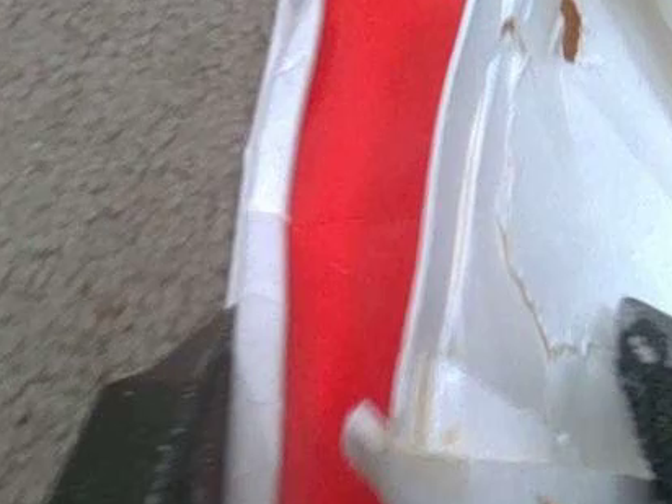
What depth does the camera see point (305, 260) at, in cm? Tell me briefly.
Estimated at 14.7 cm.
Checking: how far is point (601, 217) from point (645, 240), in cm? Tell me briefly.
Around 0.9 cm, point to point.
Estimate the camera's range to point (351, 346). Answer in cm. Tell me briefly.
14.1 cm, roughly.
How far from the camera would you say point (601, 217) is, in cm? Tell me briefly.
About 14.3 cm from the camera.
